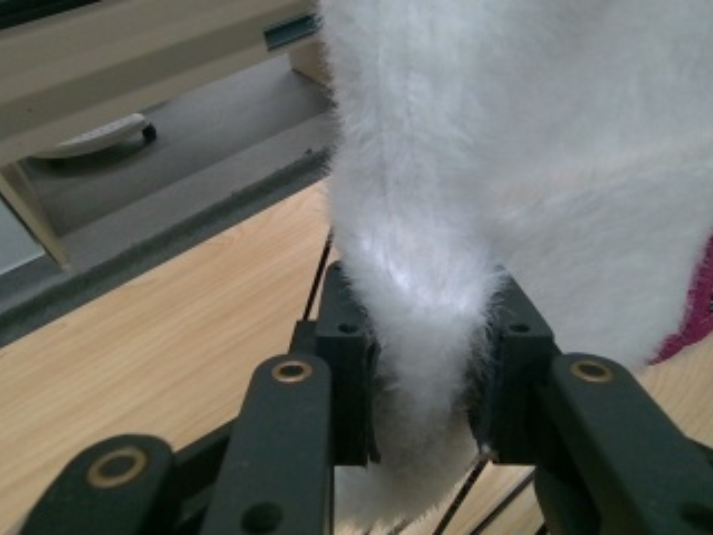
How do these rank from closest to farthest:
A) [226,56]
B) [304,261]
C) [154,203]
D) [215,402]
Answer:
[215,402], [304,261], [226,56], [154,203]

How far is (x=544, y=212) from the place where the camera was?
98mm

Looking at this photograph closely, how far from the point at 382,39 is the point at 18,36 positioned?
1.341 meters

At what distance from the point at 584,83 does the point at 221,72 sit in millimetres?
1497

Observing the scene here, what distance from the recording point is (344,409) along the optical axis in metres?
0.079

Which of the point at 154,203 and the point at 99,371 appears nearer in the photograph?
the point at 99,371

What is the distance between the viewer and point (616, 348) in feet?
0.537

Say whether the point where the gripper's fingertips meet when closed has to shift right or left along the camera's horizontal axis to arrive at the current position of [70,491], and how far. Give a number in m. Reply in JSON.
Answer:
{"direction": "left", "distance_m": 0.041}

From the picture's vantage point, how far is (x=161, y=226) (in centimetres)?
146.5

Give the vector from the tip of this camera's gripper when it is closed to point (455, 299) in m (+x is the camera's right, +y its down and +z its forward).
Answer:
(0.006, -0.002, -0.032)

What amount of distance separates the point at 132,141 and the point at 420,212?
1.994 m

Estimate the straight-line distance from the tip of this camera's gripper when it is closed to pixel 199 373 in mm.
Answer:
312

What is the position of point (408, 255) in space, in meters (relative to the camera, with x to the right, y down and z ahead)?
(0.009, -0.002, 0.080)

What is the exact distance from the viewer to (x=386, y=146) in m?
0.073

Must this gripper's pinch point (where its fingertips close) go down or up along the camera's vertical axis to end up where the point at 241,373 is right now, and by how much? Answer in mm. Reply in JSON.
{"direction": "down", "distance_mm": 75}

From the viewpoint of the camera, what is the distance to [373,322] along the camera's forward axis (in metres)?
0.082

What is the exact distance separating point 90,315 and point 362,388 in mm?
435

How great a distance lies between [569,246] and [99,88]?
139.7 centimetres

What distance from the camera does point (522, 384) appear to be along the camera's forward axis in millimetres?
77

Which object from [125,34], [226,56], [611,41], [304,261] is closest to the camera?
[611,41]

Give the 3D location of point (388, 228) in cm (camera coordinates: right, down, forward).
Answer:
(0.5, -0.6, 7.9)

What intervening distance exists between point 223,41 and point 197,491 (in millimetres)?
1508

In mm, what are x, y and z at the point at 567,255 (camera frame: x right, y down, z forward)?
(49, -3, 111)

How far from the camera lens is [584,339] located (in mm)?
151

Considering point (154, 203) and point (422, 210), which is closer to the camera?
point (422, 210)

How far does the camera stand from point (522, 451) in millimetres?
81
